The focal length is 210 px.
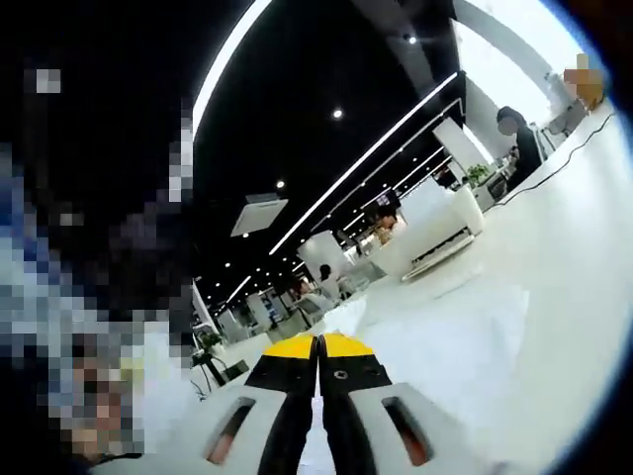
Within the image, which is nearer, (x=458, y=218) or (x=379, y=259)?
(x=458, y=218)

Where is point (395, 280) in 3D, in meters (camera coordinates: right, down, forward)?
(0.312, 0.160, 0.787)

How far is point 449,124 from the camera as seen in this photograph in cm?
398.8

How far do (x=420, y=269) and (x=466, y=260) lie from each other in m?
0.18

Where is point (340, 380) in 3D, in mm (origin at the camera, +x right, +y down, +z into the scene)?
(9, 52, 65)

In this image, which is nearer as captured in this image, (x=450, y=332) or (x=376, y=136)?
(x=450, y=332)

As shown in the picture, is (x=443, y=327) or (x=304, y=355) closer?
(x=304, y=355)

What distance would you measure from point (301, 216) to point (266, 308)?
2.53 meters

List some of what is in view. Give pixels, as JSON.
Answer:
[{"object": "glossy white table", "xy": [554, 297]}]

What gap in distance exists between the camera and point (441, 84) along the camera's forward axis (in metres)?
2.61

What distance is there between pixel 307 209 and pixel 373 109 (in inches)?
111.66

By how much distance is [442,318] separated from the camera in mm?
261

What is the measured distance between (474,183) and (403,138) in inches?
94.56

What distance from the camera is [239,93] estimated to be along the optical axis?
67.60 inches

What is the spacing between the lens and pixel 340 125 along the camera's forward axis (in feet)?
10.02

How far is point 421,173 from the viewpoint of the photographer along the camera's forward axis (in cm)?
544.1

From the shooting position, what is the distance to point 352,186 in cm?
539.1

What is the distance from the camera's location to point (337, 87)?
2.28 m
